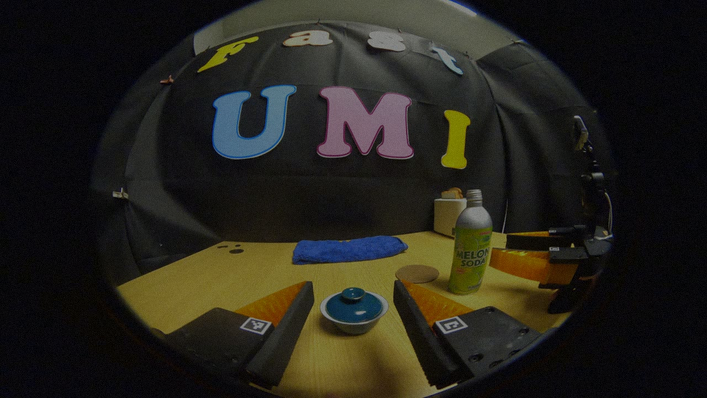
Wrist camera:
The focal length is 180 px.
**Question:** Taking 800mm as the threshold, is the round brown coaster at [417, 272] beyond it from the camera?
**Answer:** No

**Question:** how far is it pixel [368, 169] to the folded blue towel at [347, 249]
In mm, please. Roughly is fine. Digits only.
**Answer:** 343

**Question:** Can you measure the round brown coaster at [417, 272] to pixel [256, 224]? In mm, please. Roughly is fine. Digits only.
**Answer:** 594

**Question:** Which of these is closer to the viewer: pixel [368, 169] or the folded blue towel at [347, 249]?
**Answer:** folded blue towel at [347, 249]

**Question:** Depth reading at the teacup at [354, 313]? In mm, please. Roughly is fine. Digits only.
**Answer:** 162

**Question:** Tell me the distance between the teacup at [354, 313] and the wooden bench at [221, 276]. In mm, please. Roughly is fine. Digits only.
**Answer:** 389

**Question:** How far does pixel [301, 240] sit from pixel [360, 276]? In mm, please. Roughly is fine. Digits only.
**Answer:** 362

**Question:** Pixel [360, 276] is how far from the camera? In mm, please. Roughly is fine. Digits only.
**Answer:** 394

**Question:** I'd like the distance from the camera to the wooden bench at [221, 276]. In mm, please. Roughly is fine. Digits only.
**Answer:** 327

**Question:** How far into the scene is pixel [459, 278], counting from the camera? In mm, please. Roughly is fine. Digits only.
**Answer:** 236

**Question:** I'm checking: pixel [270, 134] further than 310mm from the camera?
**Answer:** Yes

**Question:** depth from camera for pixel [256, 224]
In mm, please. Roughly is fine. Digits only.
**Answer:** 618

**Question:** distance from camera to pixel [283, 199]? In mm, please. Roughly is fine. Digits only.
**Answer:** 621

